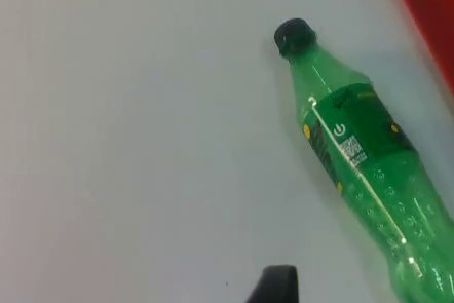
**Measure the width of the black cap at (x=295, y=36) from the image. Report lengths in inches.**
1.1 inches

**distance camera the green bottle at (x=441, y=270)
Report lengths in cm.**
36.9 centimetres

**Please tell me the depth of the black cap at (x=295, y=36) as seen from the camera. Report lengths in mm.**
466 millimetres

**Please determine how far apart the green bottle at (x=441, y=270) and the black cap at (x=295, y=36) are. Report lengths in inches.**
7.9 inches

